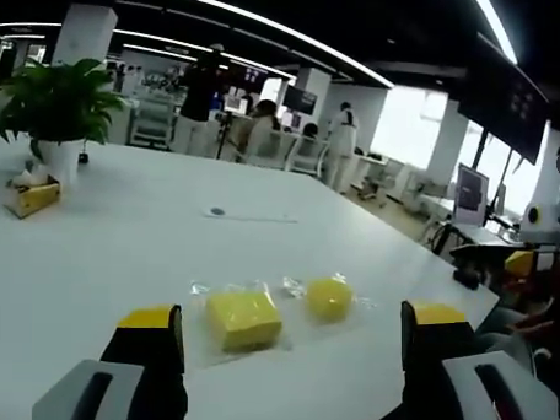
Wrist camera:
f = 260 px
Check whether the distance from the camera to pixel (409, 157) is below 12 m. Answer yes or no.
Yes
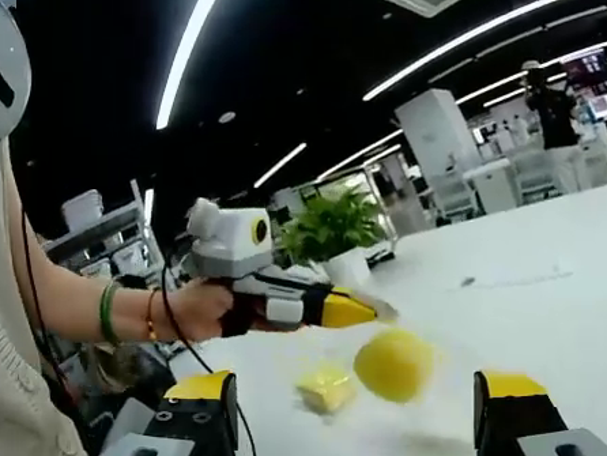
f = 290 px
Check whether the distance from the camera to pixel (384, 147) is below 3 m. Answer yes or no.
No
